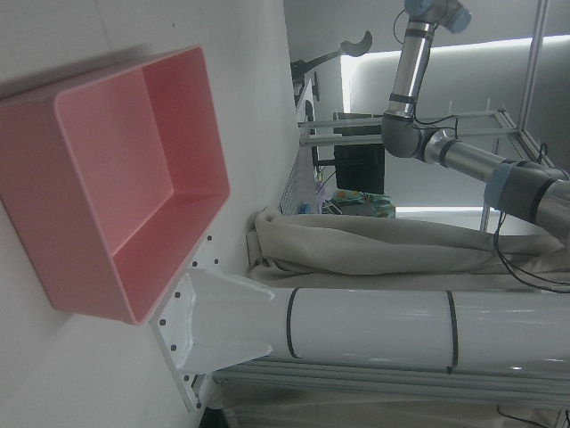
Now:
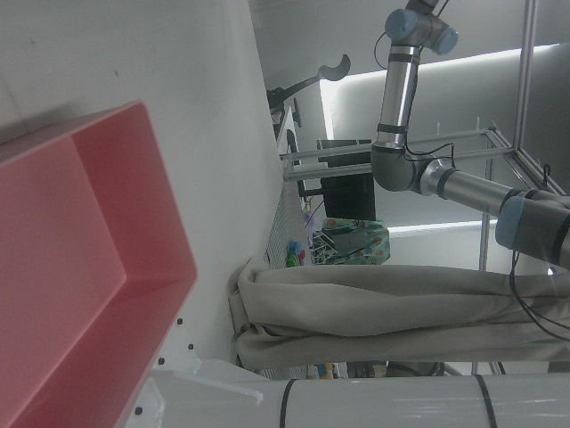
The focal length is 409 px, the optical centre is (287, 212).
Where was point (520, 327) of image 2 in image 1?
[498, 277]
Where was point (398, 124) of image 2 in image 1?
[409, 95]
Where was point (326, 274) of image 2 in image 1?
[333, 221]
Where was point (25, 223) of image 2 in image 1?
[111, 130]
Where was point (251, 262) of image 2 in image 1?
[267, 209]
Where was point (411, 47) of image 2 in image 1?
[427, 24]
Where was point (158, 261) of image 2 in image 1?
[200, 180]
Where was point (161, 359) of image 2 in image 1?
[195, 262]
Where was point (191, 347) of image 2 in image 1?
[216, 262]
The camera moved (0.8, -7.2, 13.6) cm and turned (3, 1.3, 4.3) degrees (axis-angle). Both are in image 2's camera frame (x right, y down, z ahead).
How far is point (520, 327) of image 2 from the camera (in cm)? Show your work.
Same point in image 1: (498, 277)
Lens distortion: small
Corrected for the turn = (498, 277) rotated by (-3, -1.3, -4.3) degrees = (493, 283)
Parallax in y = 283 − 327 = -44 px
Pixels from centre = 283 − 212 = 71 px
Depth = (focal length × move down − pixels from centre × move ahead) ÷ parallax = (409 × (-7.2) − 71 × 13.6) ÷ (-44) = (-2944.8 − 965.6) ÷ (-44) = -3910.4 ÷ (-44) = 88.9 cm
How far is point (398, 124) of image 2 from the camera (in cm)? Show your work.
Same point in image 1: (409, 95)
Lens distortion: small
Corrected for the turn = (409, 95) rotated by (-3, -1.3, -4.3) degrees = (389, 110)
Parallax in y = 110 − 124 = -14 px
Pixels from centre = 110 − 212 = -102 px
Depth = (focal length × move down − pixels from centre × move ahead) ÷ parallax = (409 × (-7.2) − (-102) × 13.6) ÷ (-14) = (-2944.8 − (-1387.2)) ÷ (-14) = -1557.6 ÷ (-14) = 111.3 cm
